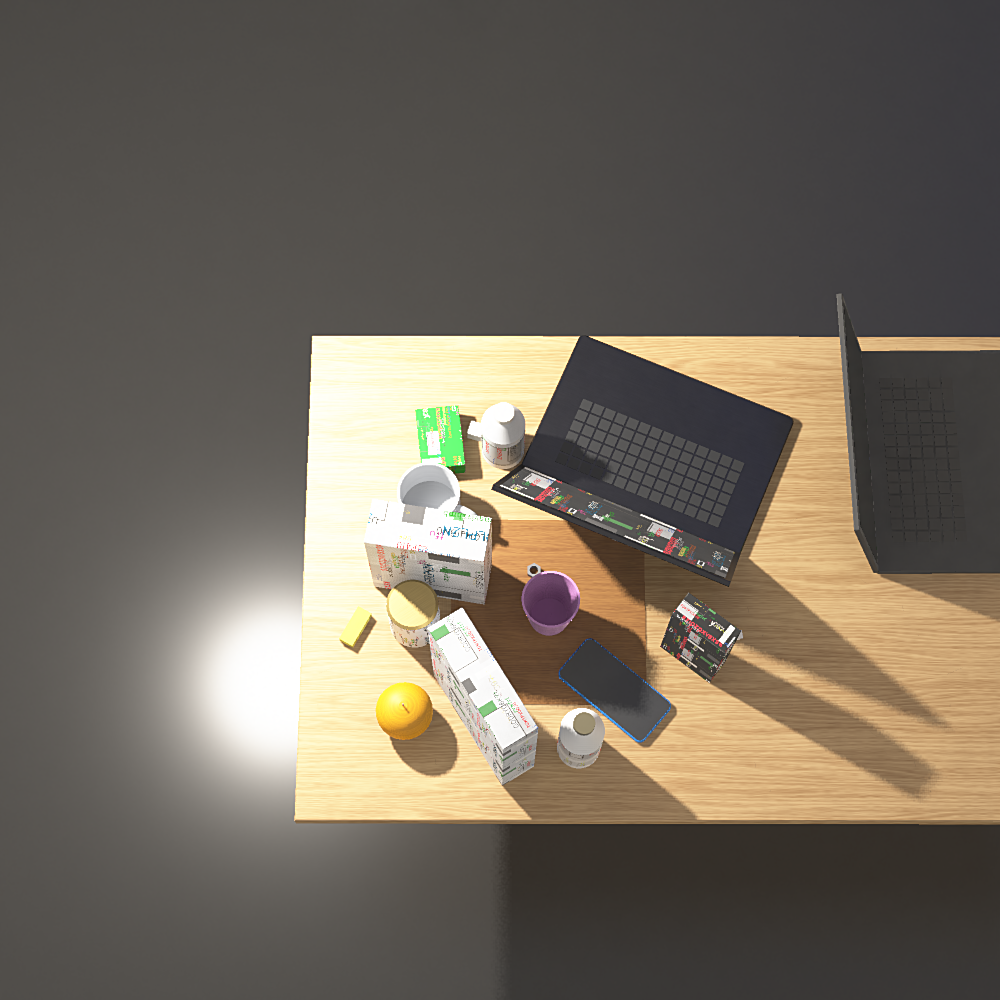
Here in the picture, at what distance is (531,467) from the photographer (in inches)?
106.64

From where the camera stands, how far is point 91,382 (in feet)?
11.852

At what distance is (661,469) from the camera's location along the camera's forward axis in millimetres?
2708

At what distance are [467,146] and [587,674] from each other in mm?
1556

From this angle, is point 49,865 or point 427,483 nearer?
point 427,483

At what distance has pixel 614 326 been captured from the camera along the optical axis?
143.94 inches

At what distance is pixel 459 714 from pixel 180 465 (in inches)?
47.10

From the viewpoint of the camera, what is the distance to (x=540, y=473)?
2693 millimetres

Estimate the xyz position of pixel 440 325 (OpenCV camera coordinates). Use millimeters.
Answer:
(-121, -355, 3655)

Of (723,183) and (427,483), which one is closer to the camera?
(427,483)

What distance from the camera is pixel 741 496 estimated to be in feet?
8.842

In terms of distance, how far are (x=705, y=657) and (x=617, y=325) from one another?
4.182 ft

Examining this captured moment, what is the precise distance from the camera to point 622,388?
2.750m

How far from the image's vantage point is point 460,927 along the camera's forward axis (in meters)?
3.273

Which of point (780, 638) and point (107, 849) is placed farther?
point (107, 849)

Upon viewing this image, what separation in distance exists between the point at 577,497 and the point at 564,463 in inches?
4.03

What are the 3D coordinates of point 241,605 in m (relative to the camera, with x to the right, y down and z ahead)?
(-0.498, 0.203, 3.465)
